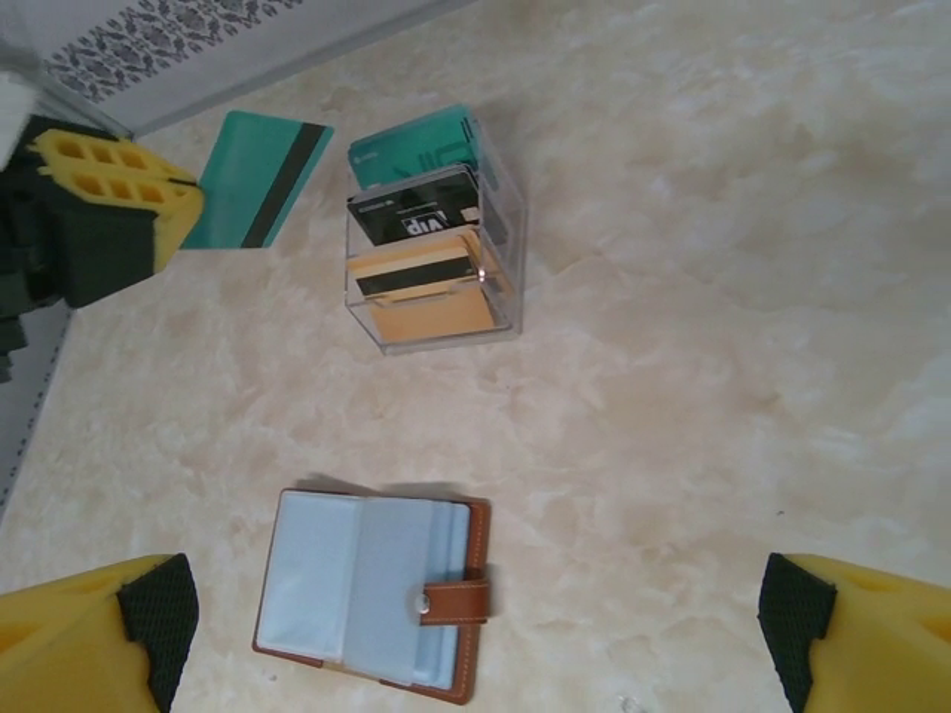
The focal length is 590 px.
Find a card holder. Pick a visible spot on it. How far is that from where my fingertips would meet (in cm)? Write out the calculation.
Where the fingertips would meet: pixel (479, 583), depth ≈ 9.3 cm
Card holder: pixel (373, 596), depth ≈ 33.4 cm
Forward = object depth − fingertip depth = 33.4 − 9.3 = 24.1 cm
Right of the fingertips ≈ -5.9 cm
Down from the fingertips ≈ 9.8 cm
Distance = √(forward² + right² + down²) = √(24.1² + (-5.9)² + 9.8²) = 26.7 cm
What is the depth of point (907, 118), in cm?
28.4
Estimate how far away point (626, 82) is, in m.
0.377
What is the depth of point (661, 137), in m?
0.351
